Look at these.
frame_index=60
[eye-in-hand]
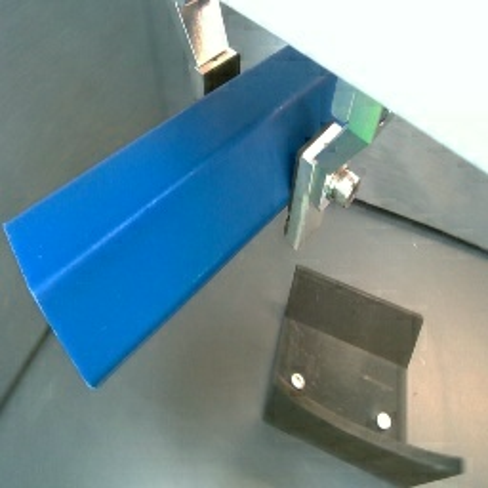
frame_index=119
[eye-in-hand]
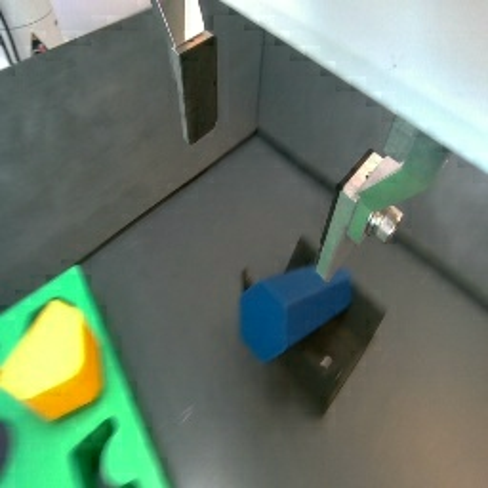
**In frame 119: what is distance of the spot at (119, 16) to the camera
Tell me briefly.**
Roughly 35 in.

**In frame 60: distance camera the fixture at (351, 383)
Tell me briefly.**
Around 11 in.

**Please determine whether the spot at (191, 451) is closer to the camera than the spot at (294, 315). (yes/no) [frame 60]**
Yes.

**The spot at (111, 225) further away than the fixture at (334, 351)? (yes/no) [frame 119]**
Yes.

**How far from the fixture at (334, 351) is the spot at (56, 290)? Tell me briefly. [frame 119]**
approx 13 in

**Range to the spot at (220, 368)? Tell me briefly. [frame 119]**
It's 13 in away.

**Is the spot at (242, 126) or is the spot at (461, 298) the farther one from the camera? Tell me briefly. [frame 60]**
It's the spot at (461, 298).

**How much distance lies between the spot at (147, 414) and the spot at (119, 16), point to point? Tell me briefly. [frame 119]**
Close to 36 in.

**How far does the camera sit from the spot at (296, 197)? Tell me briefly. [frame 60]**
Roughly 5 in from the viewpoint.

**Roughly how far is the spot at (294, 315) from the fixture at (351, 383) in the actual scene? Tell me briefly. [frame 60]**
They're about 3 in apart.

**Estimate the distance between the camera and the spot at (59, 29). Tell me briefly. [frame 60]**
The camera is 12 in from the spot at (59, 29).

